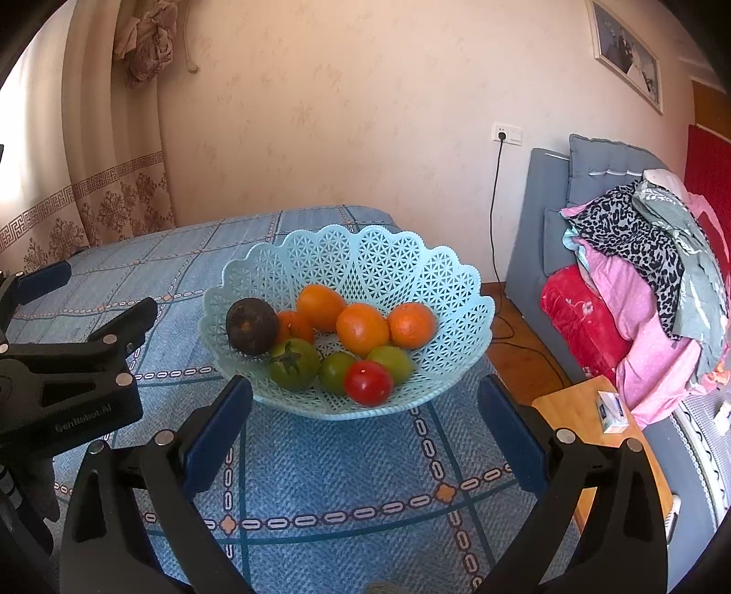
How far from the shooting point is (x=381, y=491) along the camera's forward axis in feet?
0.427

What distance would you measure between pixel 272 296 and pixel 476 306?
0.178 m

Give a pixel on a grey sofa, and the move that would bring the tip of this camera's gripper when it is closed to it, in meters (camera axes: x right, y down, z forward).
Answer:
(548, 220), offset (0.875, -0.413, 0.941)

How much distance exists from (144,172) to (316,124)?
0.755 metres

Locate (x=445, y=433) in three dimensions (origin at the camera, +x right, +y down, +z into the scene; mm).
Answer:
(53, 85, 160)

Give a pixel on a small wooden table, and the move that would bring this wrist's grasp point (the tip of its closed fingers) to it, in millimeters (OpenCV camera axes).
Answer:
(576, 411), offset (600, 277, 443)

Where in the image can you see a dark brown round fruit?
[251,326]

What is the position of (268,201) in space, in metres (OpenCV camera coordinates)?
(-0.397, -0.418, 1.091)

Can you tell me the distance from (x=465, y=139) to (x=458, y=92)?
22.4 cm

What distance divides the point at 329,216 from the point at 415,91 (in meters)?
0.869

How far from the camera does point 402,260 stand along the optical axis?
277mm

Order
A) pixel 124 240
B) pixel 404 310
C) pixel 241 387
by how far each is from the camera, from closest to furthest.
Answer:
pixel 241 387, pixel 404 310, pixel 124 240

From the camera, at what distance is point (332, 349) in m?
0.220

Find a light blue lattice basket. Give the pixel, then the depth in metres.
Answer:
(411, 270), 0.271 metres

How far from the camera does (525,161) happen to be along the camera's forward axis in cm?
111.0

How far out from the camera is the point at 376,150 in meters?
1.036

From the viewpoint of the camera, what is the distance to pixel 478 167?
111.9 centimetres

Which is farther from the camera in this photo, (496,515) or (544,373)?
(544,373)

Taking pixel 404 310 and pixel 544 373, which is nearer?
pixel 404 310

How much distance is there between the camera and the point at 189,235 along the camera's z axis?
45.5 cm

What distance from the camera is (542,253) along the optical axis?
1.164 metres
